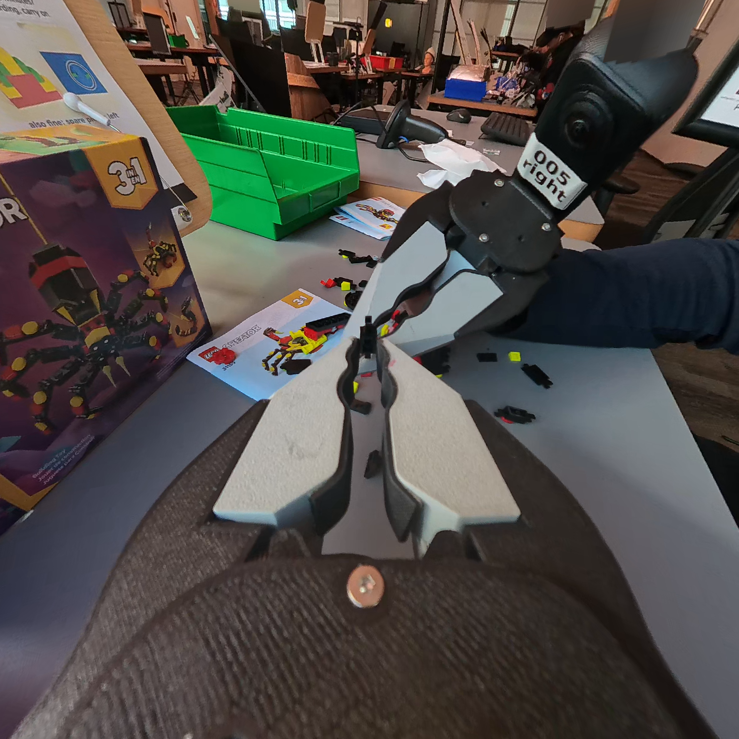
**Question:** So how far away from us is the point at (x=641, y=172) in this picture?
**Answer:** 3931 millimeters

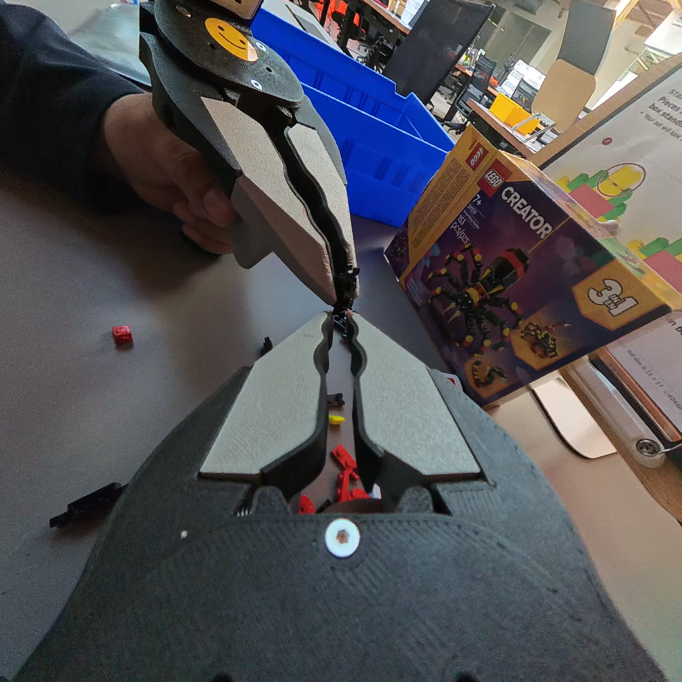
**Question:** So how far away from us is the point at (x=653, y=578) in this picture?
**Answer:** 226 millimeters

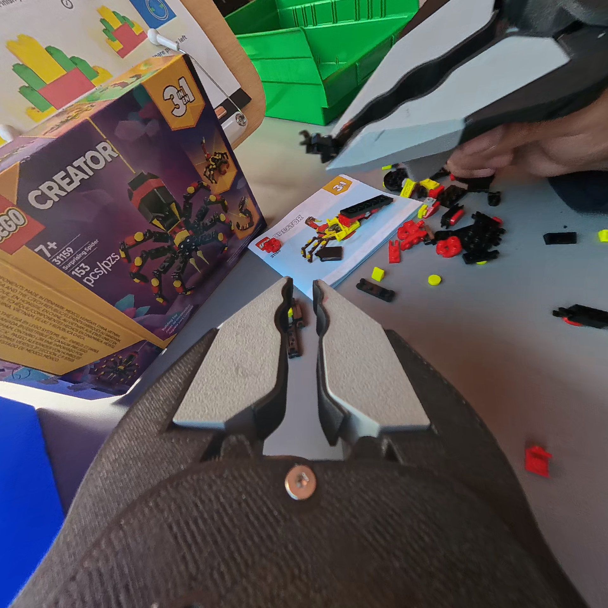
**Question:** So how far away from us is the point at (x=219, y=315) in this picture?
**Answer:** 225 millimeters

